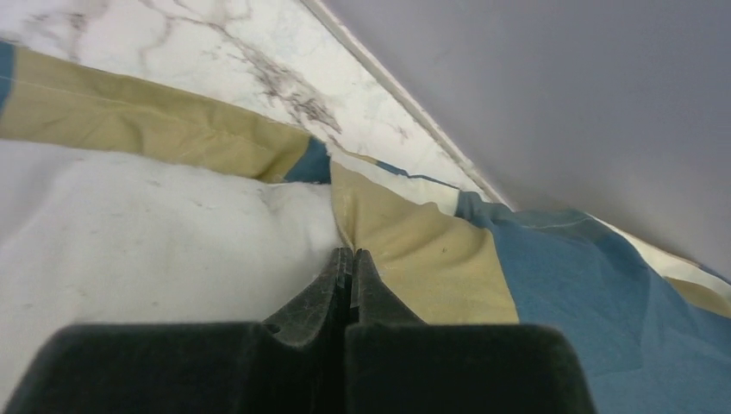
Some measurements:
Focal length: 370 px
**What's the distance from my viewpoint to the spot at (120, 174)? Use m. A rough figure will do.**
0.17 m or so.

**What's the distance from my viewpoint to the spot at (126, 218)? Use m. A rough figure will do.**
0.16 m or so.

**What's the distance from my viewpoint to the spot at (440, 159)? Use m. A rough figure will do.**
0.38 m or so.

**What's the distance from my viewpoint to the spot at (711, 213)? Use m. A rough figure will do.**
0.30 m or so.

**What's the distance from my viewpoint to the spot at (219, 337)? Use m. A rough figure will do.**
0.03 m or so.

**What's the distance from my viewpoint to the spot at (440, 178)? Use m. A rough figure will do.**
0.38 m or so.

